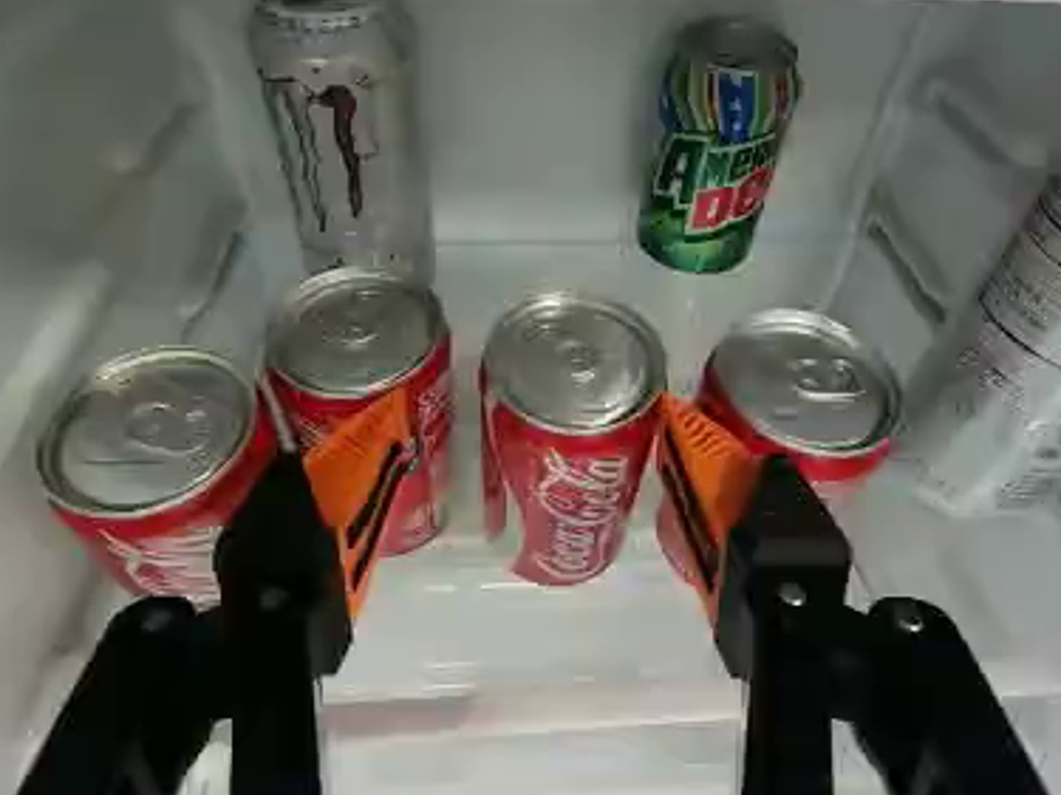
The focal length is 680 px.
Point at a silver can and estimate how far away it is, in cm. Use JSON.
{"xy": [340, 140], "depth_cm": 27.3}
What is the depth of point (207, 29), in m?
0.318
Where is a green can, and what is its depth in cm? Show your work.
Pixel: (722, 151)
Edge pixels: (693, 272), (743, 22)
Span in pixels = √((743 - 693)² + (272 - 22)²) = 255 px
True span ≈ 12.5 cm
Depth = focal length · true span / span in pixels = 680 · 12.5 / 255 = 33.3 cm
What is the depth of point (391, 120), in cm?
27.9
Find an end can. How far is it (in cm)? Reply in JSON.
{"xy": [157, 485], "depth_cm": 17.0}
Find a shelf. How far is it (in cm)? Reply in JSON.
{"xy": [519, 663], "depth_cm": 23.9}
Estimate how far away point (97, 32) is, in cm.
25.5
